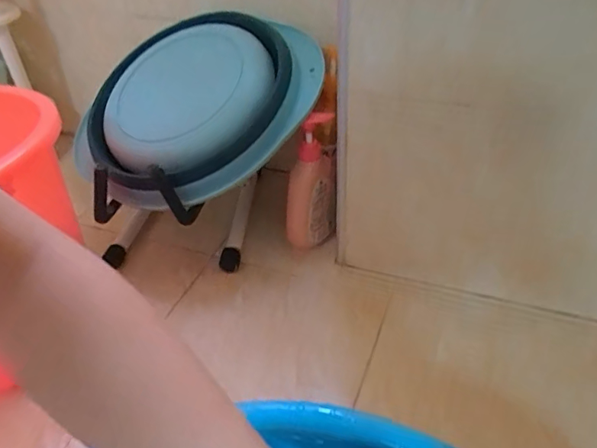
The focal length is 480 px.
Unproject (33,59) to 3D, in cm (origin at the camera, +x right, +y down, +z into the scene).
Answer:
(-58.1, -36.0, 106.3)

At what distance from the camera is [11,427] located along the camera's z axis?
0.586m

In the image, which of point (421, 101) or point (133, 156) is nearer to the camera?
point (421, 101)

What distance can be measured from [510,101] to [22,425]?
2.294 ft

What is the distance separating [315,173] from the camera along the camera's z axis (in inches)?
28.97

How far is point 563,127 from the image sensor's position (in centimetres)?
57.8

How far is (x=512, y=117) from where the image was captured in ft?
1.881

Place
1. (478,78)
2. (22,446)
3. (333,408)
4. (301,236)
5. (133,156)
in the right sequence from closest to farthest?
(333,408) < (478,78) < (22,446) < (133,156) < (301,236)

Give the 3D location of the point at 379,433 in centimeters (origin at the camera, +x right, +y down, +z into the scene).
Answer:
(6.3, 16.3, 37.3)

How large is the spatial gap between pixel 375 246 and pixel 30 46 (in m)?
0.866

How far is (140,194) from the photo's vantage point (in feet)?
2.237

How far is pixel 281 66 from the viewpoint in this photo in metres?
0.691

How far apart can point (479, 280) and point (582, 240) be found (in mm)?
144

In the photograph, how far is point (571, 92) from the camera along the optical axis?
1.740 feet

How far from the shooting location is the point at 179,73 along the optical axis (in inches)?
30.25

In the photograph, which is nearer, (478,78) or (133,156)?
(478,78)

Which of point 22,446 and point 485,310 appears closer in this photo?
point 22,446

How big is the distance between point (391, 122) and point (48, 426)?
57.4cm

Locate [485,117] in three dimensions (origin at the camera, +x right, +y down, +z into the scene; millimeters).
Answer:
(220, -126, 577)

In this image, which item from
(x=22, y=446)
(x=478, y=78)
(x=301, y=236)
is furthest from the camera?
(x=301, y=236)

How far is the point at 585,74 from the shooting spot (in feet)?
1.663

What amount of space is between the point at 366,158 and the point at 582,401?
0.404 metres

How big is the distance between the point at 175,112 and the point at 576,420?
674 millimetres
